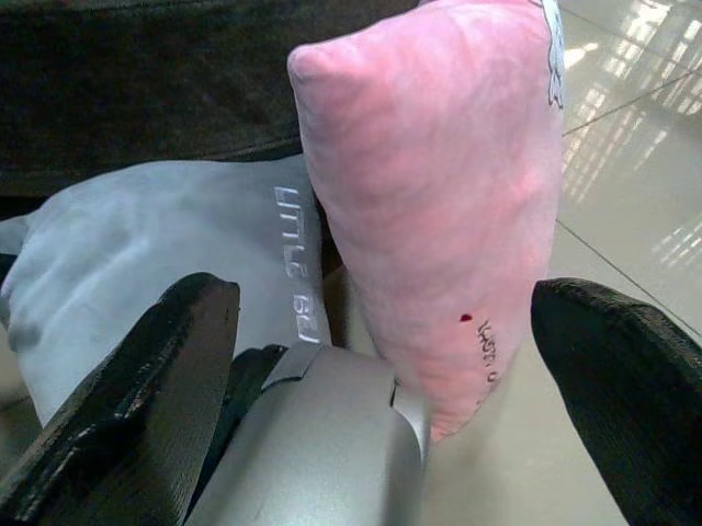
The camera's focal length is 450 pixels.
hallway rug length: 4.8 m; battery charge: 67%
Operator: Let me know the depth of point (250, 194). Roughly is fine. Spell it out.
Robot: Thirty-two centimetres
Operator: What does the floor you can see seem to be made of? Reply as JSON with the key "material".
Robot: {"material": "glossy tile"}
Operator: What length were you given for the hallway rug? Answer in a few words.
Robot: 4.8 m
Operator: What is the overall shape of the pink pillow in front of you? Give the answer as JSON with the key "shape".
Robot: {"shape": "rectangular"}
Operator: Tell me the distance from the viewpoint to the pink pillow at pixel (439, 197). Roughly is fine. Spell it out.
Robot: Twenty-six centimetres
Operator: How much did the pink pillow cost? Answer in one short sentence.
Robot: I can't tell the pillow's price from a photo.
